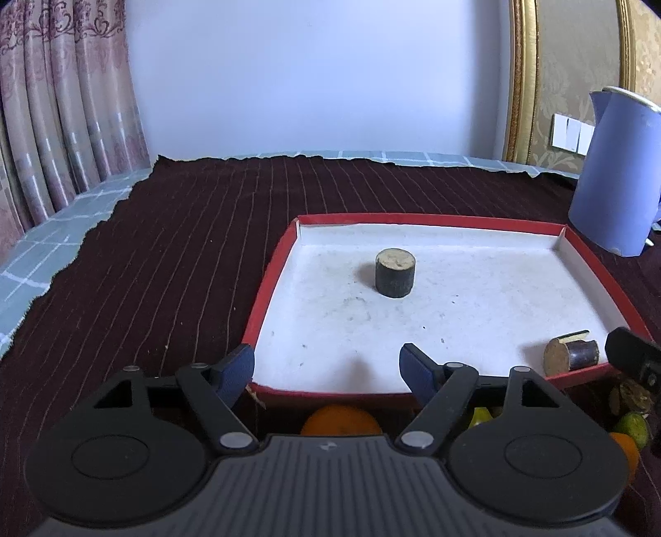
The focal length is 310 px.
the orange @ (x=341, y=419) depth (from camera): 5.6 inches
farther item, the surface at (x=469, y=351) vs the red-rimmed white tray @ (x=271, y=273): the red-rimmed white tray @ (x=271, y=273)
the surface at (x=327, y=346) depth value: 8.5 inches
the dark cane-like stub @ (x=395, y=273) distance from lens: 9.2 inches
